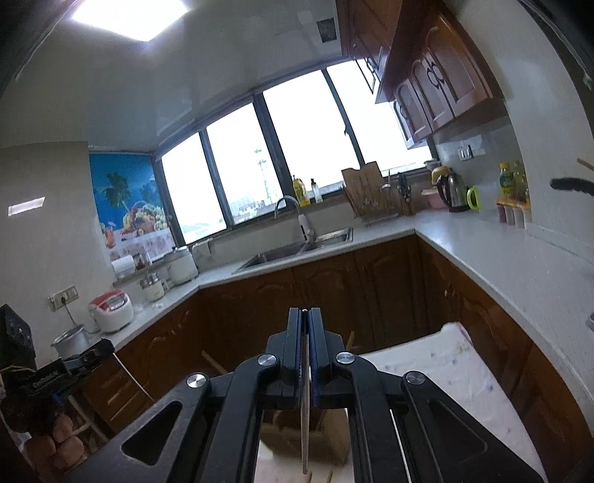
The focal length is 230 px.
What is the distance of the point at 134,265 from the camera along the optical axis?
1.532 meters

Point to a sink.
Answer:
[297,249]

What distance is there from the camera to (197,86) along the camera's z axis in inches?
51.94

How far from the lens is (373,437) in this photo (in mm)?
40

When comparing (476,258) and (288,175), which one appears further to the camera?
(288,175)

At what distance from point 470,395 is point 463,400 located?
19 millimetres

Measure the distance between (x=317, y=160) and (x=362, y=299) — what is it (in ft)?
3.949

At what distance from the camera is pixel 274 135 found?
1.817 m

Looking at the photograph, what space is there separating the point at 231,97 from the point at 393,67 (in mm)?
1516

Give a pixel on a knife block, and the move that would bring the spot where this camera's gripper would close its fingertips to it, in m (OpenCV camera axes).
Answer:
(404,193), offset (0.683, -0.442, 1.243)

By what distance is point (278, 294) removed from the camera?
136.8cm

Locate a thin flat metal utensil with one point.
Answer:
(305, 420)

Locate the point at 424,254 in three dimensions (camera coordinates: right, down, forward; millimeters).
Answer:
(605, -1, 1006)

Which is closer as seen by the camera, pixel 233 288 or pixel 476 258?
pixel 476 258

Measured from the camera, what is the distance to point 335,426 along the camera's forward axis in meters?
0.241

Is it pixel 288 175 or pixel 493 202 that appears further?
pixel 288 175

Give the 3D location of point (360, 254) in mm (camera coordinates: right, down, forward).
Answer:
(317, -3, 1197)

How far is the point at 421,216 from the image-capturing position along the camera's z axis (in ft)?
4.221

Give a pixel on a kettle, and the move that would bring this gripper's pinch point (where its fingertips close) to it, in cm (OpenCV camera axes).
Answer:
(450, 191), offset (86.8, -40.3, 95.9)

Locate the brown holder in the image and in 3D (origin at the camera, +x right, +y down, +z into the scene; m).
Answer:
(333, 438), at (0.044, 0.247, 0.231)

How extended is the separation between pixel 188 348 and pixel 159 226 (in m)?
1.414

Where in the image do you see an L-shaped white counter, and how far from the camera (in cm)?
(482,253), 53.4 cm

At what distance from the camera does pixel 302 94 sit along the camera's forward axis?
5.503 feet
